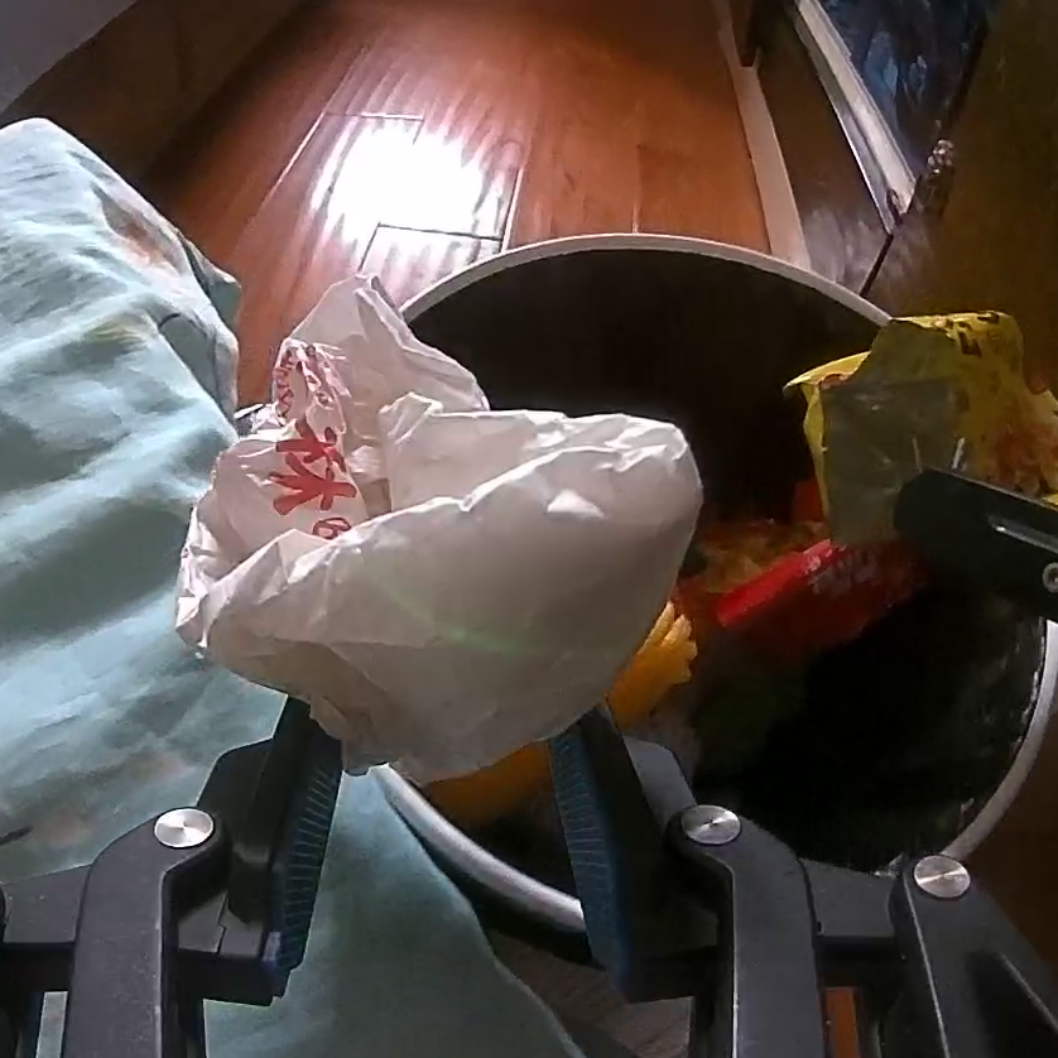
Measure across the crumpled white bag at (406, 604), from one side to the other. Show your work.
Physical size ≈ 4.5 cm
Edge pixels: (340, 743), (498, 412)
Apparent size = √((498 - 340)² + (743 - 412)²) = 367 px
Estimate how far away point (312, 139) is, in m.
1.100
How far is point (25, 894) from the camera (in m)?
0.069
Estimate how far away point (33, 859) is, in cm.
11.5
